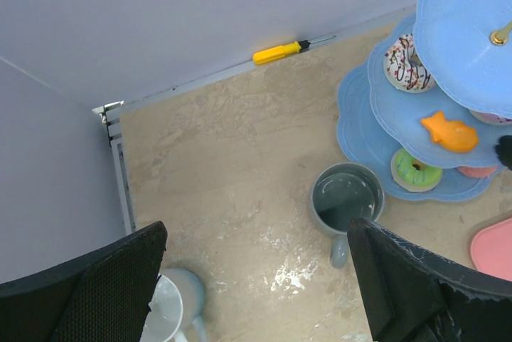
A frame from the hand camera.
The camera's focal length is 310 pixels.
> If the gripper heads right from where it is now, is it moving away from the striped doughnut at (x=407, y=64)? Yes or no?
no
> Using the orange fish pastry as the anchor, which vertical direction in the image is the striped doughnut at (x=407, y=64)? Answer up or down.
up
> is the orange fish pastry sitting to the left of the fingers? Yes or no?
no
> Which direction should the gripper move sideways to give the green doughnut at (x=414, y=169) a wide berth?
left
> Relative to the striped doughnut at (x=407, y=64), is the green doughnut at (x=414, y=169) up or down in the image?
down
